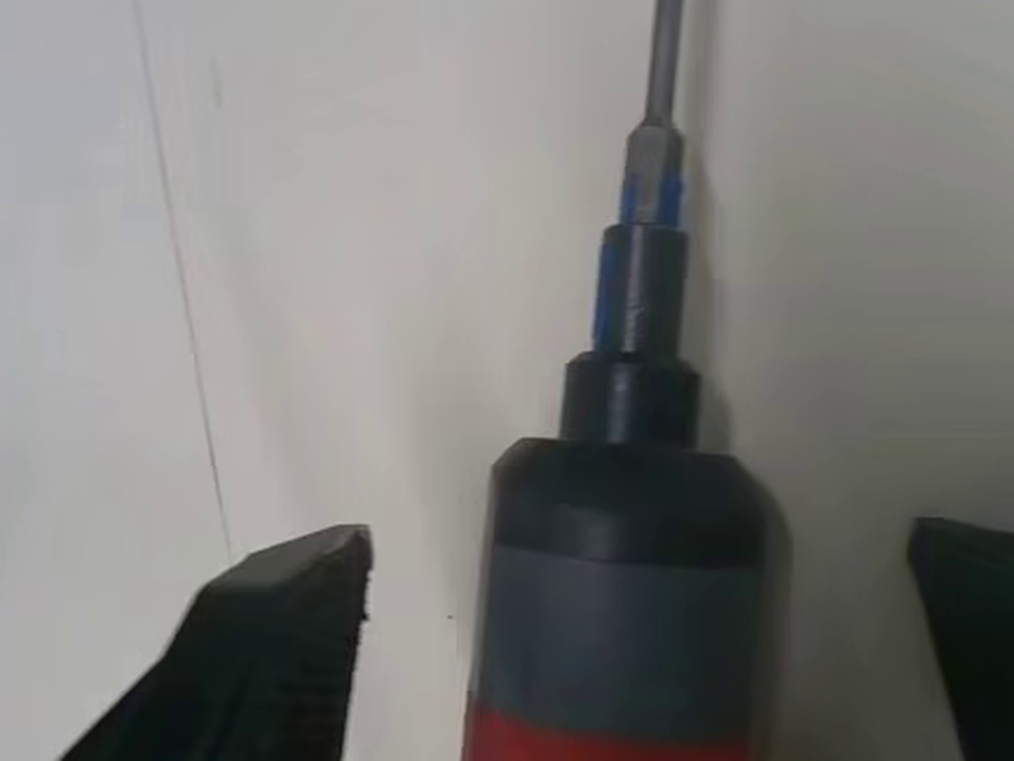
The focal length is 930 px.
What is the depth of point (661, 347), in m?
0.104
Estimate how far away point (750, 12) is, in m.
0.110
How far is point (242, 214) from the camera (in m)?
0.179
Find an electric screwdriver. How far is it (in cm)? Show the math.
Location: (614, 724)
Edges: (503, 459), (761, 487)
Apparent size = √((761 - 503)² + (487 - 459)²) = 260 px
True size ≈ 2.9 cm
Depth = focal length · true size / apparent size = 930 · 2.9 / 260 = 10.4 cm
